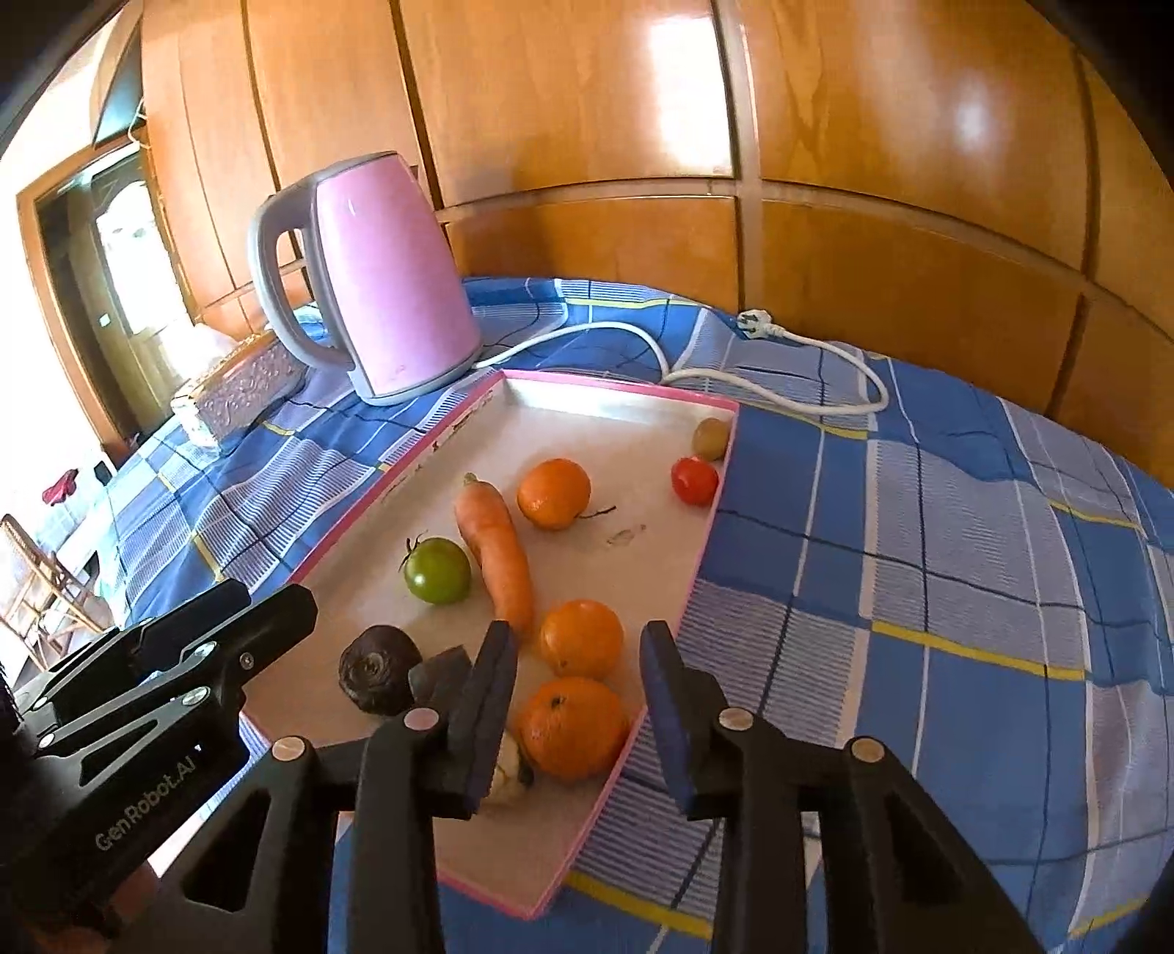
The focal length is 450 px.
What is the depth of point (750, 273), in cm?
39.0
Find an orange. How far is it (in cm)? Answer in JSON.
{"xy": [572, 726], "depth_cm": 13.9}
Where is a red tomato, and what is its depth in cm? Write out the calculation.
Location: (695, 478)
Edge pixels: (670, 473), (716, 489)
Apparent size = sqrt((716 - 670)^2 + (489 - 473)^2) = 49 px
Actual size: about 2.7 cm
Distance from the camera = focal length * actual size / apparent size = 450 * 2.7 / 49 = 24.8 cm
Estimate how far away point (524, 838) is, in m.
0.14
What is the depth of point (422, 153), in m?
0.42
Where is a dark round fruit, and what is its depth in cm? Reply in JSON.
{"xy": [373, 667], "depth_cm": 17.3}
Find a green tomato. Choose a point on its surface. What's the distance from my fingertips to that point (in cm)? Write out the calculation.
Where the fingertips would meet: pixel (579, 636), depth: about 12.9 cm
Green tomato: pixel (438, 574), depth: about 20.7 cm
Forward = object depth - fingertip depth = 20.7 - 12.9 = 7.8 cm
Right of the fingertips: about -6.6 cm
Down from the fingertips: about -0.7 cm
Distance = sqrt(forward^2 + right^2 + down^2) = sqrt(7.8^2 + (-6.6)^2 + (-0.7)^2) = 10.2 cm
